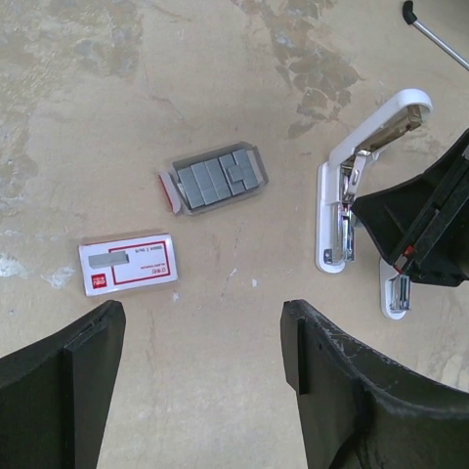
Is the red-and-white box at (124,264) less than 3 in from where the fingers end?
no
